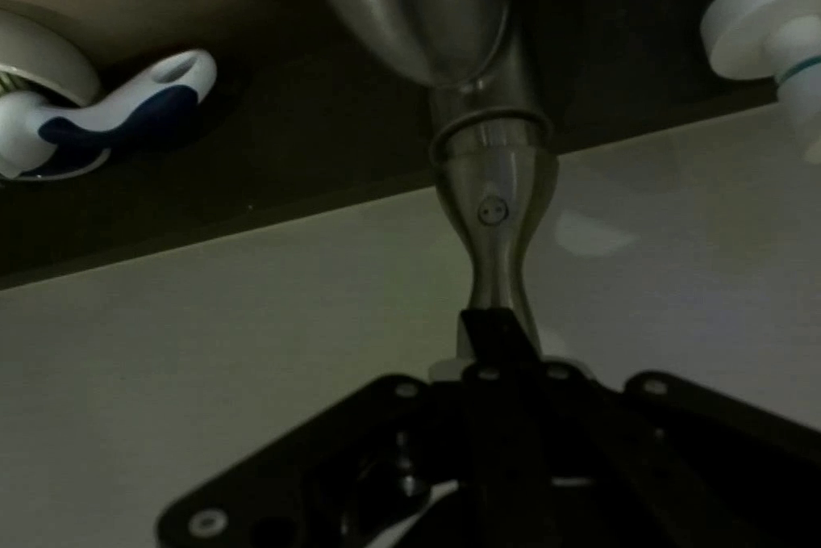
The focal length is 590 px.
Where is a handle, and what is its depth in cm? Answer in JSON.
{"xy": [156, 99], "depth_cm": 34.1}
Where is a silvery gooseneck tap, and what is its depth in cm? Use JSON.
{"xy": [446, 41], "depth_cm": 12.1}
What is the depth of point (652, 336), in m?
0.308
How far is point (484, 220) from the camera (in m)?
0.213
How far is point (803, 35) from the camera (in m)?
0.221
